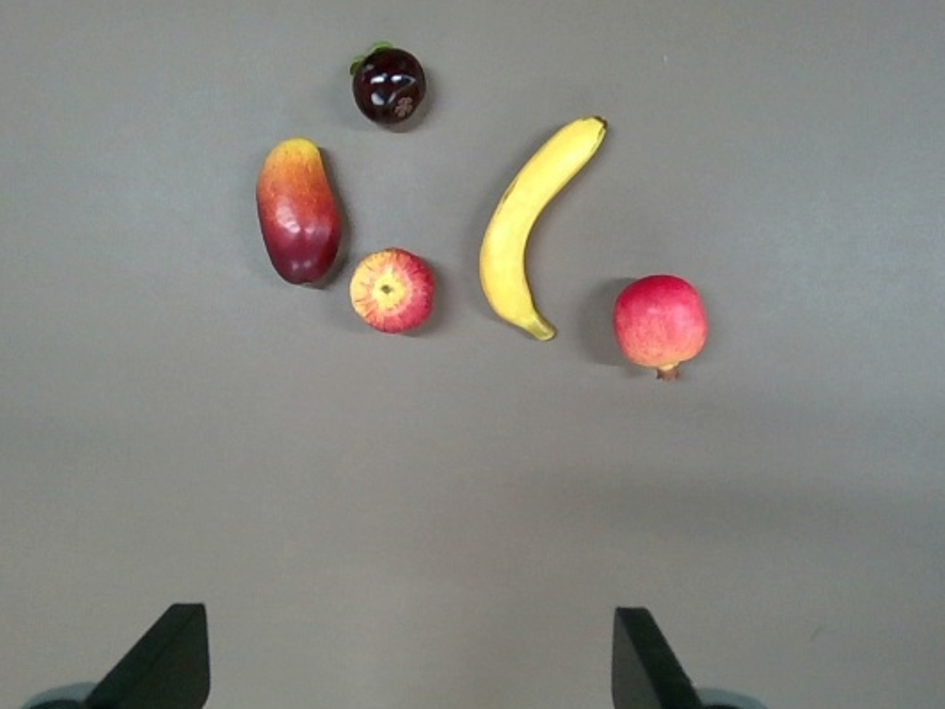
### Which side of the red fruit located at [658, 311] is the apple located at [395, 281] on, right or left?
Left.

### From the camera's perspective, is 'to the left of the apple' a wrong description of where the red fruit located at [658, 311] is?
Yes.

